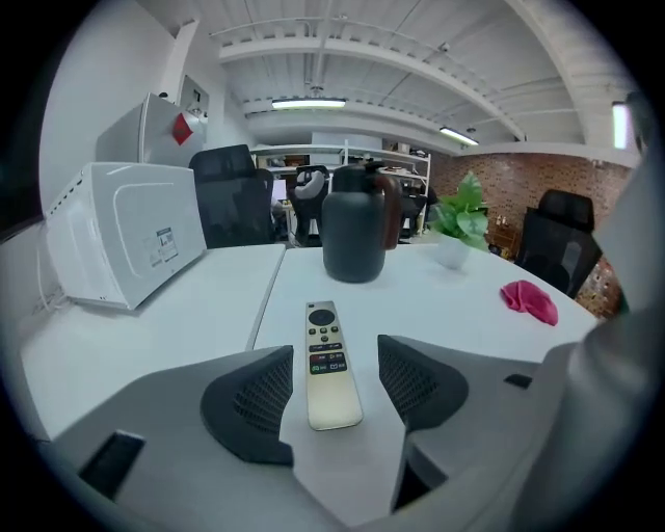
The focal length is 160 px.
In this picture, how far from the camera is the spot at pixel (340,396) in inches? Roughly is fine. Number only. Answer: 4
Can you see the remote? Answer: yes
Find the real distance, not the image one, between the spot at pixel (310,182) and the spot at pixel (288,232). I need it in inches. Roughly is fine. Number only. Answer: 53
